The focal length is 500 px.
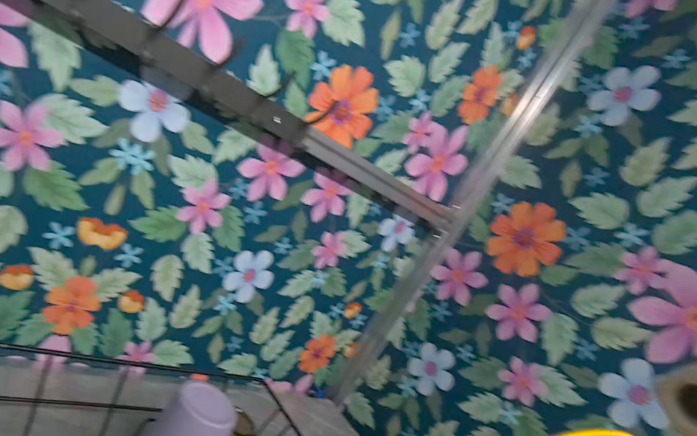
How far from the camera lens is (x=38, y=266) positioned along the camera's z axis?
21.09 inches

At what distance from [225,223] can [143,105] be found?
201mm

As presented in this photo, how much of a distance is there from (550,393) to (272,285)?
458mm

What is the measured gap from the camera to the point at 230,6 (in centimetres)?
56.6

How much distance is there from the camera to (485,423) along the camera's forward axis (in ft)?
2.83

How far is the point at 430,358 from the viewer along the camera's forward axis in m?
0.95

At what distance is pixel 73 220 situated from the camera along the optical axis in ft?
1.79

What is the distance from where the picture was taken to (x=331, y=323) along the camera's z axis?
93.8 centimetres

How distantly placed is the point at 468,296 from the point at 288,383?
1.194 ft

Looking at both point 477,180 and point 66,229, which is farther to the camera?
point 477,180

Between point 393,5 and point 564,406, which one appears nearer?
point 393,5

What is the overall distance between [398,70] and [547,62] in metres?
0.33

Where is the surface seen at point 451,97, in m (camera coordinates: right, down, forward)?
(0.146, -0.171, 0.853)

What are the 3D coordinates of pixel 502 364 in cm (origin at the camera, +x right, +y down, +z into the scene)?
(24.4, 23.3, 87.8)

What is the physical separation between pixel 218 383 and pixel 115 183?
1.236ft

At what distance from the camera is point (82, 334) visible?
0.61 meters

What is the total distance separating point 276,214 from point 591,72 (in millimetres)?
569

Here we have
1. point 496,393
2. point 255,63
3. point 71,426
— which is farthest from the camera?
point 496,393

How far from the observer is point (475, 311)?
93.0 cm

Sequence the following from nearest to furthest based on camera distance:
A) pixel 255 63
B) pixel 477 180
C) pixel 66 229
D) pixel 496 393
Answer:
pixel 66 229, pixel 255 63, pixel 496 393, pixel 477 180

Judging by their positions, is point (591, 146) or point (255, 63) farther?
point (591, 146)

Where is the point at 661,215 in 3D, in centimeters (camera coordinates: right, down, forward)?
(42.5, 0.5, 81.9)

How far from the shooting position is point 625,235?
838 millimetres
